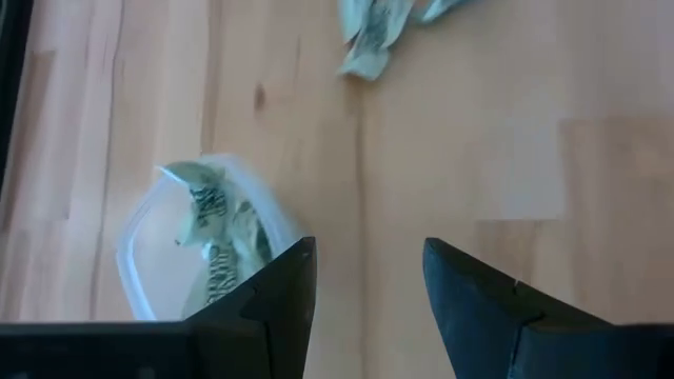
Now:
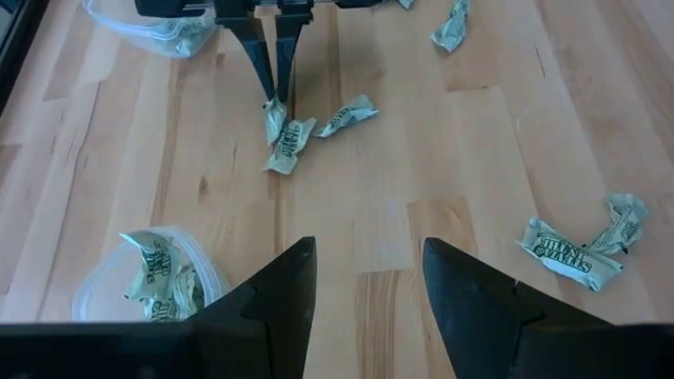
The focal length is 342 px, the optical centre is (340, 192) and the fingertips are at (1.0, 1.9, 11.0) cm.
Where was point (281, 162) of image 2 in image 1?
[364, 61]
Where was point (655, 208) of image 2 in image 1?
out of view
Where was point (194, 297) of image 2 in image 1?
[258, 243]
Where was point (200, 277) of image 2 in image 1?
[262, 220]
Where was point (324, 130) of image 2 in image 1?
[430, 8]
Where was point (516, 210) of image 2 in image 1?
out of view
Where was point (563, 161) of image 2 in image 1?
out of view
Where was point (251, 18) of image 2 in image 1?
out of view
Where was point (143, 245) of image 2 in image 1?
[188, 181]
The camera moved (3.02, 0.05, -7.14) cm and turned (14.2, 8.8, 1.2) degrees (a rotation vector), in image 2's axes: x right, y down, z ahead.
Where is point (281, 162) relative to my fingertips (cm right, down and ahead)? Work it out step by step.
In image 1: (364, 61)
Lens distortion: small
Without the rotation = (364, 61) rotated by (-14.2, -8.8, -1.2) degrees = (310, 152)
Disparity in x = 310 − 281 = 29 px
Pixels from centre = 310 − 340 = -30 px
Depth = (focal length × move right − pixels from centre × move ahead) / disparity = (342 × 3.02 − (-30) × (-7.14)) / 29 = (1032.84 − 214.2) / 29 = 818.64 / 29 = 28.2 cm
Right of the camera = (x − centre x) × depth / focal length = (281 − 340) × 28.2 / 342 = -4.9 cm
Down from the camera = (y − centre y) × depth / focal length = (162 − 192) × 28.2 / 342 = -2.5 cm
From the fingertips = (right, down, depth) − fingertips = (-4.9, -2.5, 28.2) − (1.0, 1.9, 11.0) = (-5.9, -4.4, 17.2) cm
Between the fingers? no
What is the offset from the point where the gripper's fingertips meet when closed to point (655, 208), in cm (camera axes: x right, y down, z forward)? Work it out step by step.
In image 1: out of view, so can't triangulate
Depth by eye ≈ 21.7 cm
Right of the camera ≈ 20.3 cm
Down from the camera ≈ 1.0 cm
From the fingertips = (right, down, depth) − fingertips = (20.3, 1.0, 21.7) − (1.0, 1.9, 11.0) = (19.3, -0.9, 10.7) cm
Between the fingers? no
